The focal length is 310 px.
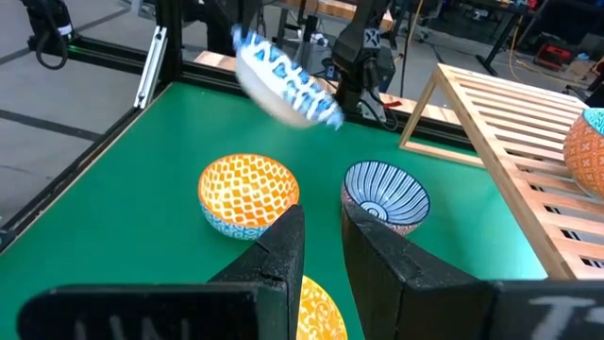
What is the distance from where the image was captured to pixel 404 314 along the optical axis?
0.204 ft

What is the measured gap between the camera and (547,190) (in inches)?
11.18

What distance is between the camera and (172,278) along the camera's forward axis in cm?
31.9

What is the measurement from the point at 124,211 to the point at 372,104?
1.586 feet

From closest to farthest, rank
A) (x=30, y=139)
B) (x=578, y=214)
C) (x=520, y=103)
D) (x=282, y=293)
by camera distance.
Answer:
(x=282, y=293) < (x=578, y=214) < (x=520, y=103) < (x=30, y=139)

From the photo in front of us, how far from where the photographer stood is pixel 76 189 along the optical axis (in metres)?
0.378

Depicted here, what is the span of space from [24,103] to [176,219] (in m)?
2.001

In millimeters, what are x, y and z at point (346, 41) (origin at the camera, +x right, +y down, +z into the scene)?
(86, -232, 551)

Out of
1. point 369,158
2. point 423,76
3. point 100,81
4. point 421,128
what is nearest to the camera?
point 369,158

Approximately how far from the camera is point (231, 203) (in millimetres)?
388

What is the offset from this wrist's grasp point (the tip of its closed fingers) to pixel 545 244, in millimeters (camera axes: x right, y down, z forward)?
(179, 39, 125)

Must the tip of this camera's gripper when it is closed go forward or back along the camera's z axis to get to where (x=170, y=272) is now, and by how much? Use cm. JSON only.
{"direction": "forward", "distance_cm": 21.4}

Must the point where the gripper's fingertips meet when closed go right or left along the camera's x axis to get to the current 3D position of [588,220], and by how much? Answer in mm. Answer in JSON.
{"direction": "right", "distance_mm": 234}

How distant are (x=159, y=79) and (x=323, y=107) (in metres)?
0.386

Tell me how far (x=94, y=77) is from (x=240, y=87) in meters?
1.963

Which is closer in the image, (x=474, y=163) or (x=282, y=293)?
(x=282, y=293)

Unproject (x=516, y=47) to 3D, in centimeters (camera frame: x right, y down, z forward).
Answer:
(306.9, -172.2, 428.4)

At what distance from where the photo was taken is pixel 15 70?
193.8cm

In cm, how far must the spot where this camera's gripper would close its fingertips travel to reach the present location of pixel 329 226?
31.4

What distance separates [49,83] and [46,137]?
579 mm

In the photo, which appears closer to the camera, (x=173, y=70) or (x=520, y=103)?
(x=520, y=103)

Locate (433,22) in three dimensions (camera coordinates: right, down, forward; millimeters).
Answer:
(1855, -2036, 4203)

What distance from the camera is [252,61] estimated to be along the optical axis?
374mm

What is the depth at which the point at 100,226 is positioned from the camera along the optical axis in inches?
13.65

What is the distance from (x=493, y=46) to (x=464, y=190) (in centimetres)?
463.5

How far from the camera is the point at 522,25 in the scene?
4.097m

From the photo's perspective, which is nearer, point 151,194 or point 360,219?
point 360,219
